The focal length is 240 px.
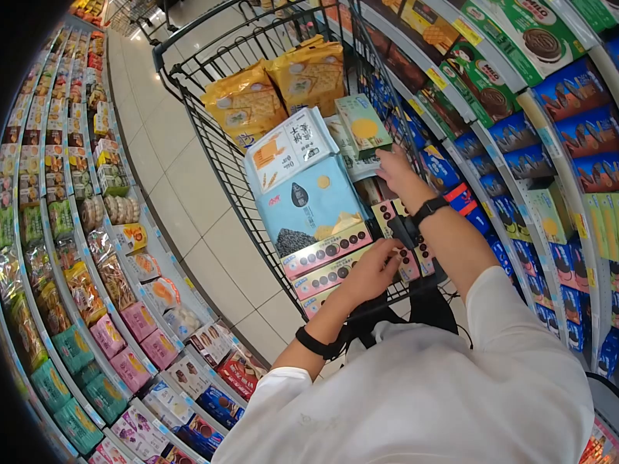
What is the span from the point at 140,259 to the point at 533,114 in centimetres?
204.0

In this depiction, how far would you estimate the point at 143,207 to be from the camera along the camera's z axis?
1474 mm

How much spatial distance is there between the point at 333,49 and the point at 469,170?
2.351 ft

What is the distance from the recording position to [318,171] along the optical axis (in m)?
0.568

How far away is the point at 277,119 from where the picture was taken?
626 millimetres

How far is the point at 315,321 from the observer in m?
0.395

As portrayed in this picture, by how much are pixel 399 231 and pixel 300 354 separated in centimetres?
28.8

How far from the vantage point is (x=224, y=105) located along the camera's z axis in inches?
19.87

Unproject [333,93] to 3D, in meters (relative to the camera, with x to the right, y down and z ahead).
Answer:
(0.056, -0.399, 0.597)

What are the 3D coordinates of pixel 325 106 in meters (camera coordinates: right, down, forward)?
(0.037, -0.377, 0.644)

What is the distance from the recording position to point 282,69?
0.460 metres

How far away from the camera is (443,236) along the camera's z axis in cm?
34.3

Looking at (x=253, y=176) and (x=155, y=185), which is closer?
(x=253, y=176)

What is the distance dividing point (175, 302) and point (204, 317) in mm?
239

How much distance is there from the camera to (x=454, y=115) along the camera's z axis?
0.689 m

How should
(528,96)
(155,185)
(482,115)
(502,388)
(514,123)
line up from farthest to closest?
(155,185) > (482,115) > (514,123) > (528,96) > (502,388)

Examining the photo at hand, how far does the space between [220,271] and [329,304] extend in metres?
1.344

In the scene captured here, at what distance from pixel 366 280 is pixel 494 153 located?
1.996ft

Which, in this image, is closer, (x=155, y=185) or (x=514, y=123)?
(x=514, y=123)

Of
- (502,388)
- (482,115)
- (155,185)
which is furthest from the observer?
(155,185)

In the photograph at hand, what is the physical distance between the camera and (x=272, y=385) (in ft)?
1.051

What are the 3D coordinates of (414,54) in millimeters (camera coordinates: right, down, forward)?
(310, -584, 554)
